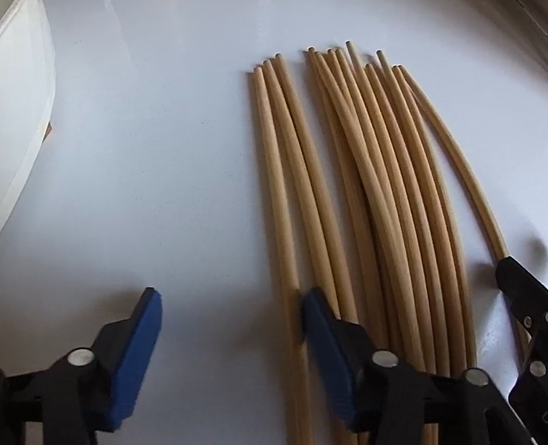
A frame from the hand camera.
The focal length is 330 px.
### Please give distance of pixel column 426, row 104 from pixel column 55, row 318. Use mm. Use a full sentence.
Pixel column 55, row 318 lies at a distance from pixel column 426, row 104 of about 226 millimeters.

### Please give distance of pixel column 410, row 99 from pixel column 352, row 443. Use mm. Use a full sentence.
Pixel column 352, row 443 lies at a distance from pixel column 410, row 99 of about 178 millimeters.

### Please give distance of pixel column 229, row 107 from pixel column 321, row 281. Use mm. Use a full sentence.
Pixel column 321, row 281 lies at a distance from pixel column 229, row 107 of about 100 millimeters.

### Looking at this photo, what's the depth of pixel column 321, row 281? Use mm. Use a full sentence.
From where the picture was taken, pixel column 321, row 281 is about 131 millimeters away.

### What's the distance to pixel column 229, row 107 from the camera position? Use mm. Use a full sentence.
The camera sees pixel column 229, row 107 at a depth of 164 millimeters.

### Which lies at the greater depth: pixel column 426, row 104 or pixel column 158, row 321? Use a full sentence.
Between pixel column 426, row 104 and pixel column 158, row 321, the greater distance from the camera belongs to pixel column 426, row 104.

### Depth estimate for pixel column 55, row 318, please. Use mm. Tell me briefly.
Pixel column 55, row 318 sits 116 millimeters from the camera.

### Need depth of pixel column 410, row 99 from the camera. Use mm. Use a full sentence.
The camera sees pixel column 410, row 99 at a depth of 172 millimeters.

